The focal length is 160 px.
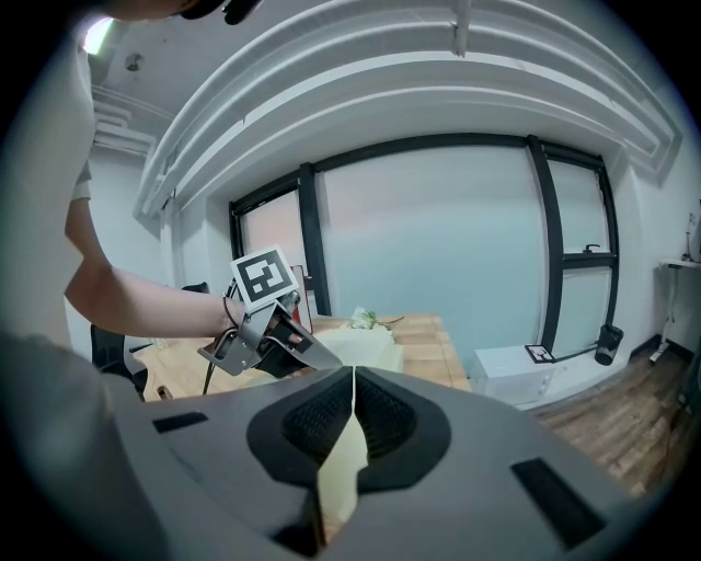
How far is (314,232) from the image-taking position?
3.619 feet

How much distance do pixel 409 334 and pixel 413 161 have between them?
1067mm

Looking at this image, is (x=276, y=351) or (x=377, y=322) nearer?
(x=276, y=351)

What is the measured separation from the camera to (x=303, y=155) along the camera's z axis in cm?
93.2

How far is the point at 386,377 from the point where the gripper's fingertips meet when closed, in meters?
0.031

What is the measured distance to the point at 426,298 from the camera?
1022 millimetres

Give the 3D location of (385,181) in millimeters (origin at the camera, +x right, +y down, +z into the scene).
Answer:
(208, -686, 983)

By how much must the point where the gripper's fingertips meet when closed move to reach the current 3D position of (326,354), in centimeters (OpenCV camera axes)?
(-2.7, 3.7, 9.7)

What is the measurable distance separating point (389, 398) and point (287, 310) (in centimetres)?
14.8

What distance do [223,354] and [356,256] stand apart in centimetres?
101.8

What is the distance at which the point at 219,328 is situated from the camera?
18.1cm

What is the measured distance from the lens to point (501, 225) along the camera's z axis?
2.626ft

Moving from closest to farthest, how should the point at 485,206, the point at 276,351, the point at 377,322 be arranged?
the point at 276,351
the point at 377,322
the point at 485,206

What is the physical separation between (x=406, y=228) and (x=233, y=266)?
101.1 centimetres

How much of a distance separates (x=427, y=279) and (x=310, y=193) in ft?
3.259

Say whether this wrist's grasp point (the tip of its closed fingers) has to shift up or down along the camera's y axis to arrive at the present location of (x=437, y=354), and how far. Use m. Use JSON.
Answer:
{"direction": "down", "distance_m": 0.124}

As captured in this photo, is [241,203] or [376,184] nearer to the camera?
[376,184]

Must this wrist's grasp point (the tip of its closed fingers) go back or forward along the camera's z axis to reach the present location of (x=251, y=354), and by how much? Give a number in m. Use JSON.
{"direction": "forward", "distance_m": 0.064}

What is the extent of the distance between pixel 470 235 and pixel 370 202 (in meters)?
0.672

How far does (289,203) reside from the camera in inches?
47.02

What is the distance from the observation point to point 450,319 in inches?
39.00

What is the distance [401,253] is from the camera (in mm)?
1029

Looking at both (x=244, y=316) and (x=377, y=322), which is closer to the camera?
(x=244, y=316)

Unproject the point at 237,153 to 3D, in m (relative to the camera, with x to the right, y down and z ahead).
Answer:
(-0.902, -1.016, 0.924)

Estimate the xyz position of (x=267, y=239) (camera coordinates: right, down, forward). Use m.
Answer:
(-0.748, -0.398, 1.324)

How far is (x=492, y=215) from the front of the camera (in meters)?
0.809

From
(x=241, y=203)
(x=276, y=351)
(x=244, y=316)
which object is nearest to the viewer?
(x=244, y=316)
